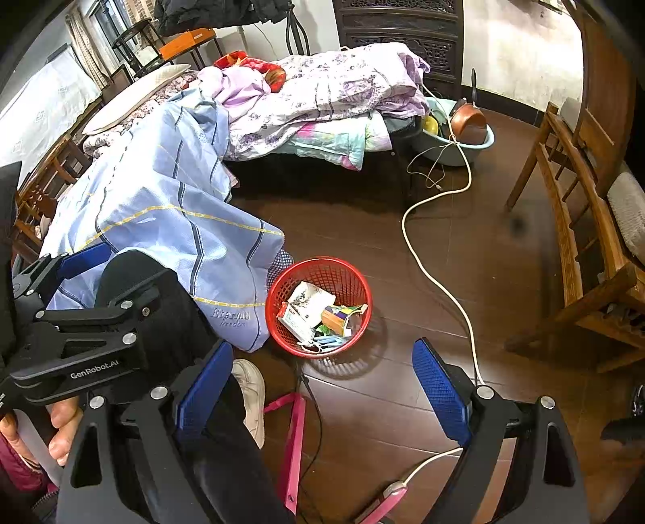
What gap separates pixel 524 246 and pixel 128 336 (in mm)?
916

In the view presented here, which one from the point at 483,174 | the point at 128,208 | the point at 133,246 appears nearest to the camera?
the point at 128,208

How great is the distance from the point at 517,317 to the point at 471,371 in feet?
0.706

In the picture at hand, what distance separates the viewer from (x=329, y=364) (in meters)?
0.590

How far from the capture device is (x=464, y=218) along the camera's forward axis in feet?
2.290

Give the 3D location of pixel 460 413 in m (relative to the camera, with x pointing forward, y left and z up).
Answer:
(0.064, -0.045, -0.046)

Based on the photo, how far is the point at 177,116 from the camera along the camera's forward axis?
0.474 metres

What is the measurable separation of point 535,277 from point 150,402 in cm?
87.5

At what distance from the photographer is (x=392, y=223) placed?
2.413 ft

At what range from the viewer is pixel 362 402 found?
53.4 cm

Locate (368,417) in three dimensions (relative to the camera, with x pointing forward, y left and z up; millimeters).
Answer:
(515, -106, -338)

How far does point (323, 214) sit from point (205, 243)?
53.4 cm

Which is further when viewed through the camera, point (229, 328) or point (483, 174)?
point (483, 174)

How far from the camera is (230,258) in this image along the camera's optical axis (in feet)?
1.139

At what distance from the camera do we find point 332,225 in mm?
772

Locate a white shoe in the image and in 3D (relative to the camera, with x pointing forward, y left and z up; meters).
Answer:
(252, 387), at (0.530, 0.170, -0.267)

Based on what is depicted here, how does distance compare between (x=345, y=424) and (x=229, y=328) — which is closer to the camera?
(x=229, y=328)

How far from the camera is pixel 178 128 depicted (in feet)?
1.556
